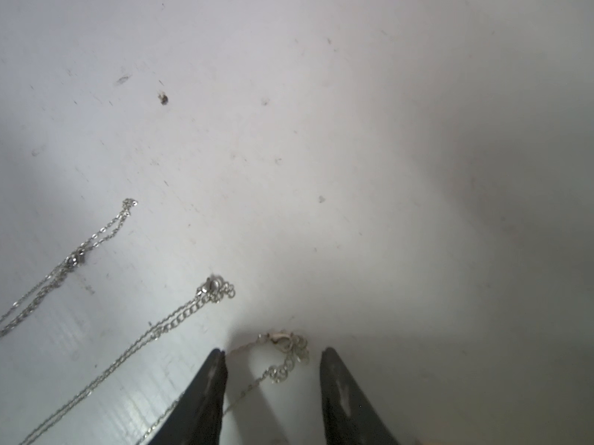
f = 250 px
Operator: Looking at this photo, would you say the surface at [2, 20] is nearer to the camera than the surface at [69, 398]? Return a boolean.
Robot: False
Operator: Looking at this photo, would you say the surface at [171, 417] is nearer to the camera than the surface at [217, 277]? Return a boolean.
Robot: True
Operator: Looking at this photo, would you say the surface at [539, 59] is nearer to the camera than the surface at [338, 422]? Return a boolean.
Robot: False
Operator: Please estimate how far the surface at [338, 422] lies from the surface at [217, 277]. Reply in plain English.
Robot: Best guess: 6cm.
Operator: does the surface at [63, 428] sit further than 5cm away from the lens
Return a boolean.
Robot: True
